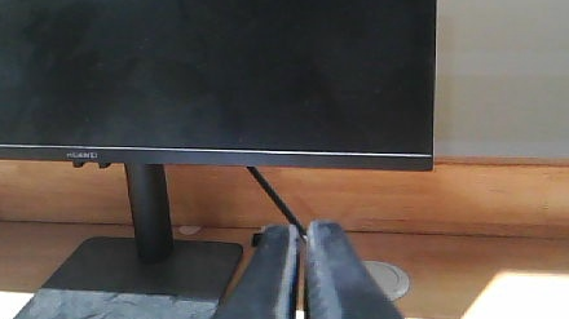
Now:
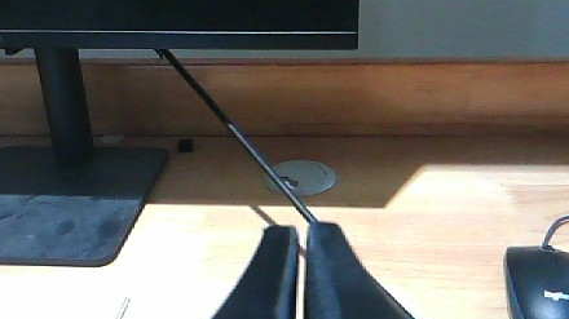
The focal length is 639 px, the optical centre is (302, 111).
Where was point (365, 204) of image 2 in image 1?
[439, 317]
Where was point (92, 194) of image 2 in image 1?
[171, 294]
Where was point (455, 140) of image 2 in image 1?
[533, 242]
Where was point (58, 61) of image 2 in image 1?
[145, 167]
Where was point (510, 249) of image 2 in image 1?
out of view
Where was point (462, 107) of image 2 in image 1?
[539, 209]
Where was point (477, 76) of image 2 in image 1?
[555, 179]
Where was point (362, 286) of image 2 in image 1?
on the gripper
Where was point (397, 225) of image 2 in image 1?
out of view
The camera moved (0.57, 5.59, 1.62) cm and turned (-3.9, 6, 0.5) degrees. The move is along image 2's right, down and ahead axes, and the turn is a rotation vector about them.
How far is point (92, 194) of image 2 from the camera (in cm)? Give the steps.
Match in image 1: (171, 294)
Lens distortion: small
With the camera's turn undone = (171, 294) rotated by (3.9, -6, -0.5) degrees = (104, 253)
Shift in y = 253 - 194 = 59 px
Pixels from centre = 253 - 111 = 142 px
Depth = (focal length × move down - pixels from centre × move ahead) / shift = (639 × 5.59 - 142 × 1.62) / 59 = (3572.01 - 230.04) / 59 = 3341.97 / 59 = 56.6 cm
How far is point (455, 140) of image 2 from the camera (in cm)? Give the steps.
Match in image 1: (533, 242)
Lens distortion: small
With the camera's turn undone = (533, 242) rotated by (3.9, -6, -0.5) degrees = (459, 192)
Shift in y = 192 - 140 = 52 px
Pixels from centre = 192 - 111 = 81 px
Depth = (focal length × move down - pixels from centre × move ahead) / shift = (639 × 5.59 - 81 × 1.62) / 52 = (3572.01 - 131.22) / 52 = 3440.79 / 52 = 66.2 cm
